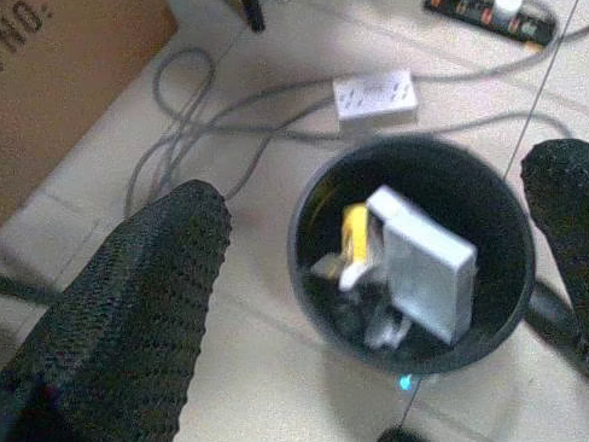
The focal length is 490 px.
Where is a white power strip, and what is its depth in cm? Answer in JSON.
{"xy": [371, 100], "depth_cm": 79.4}
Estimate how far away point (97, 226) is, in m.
0.764
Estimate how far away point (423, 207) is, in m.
0.616
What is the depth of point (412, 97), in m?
0.792
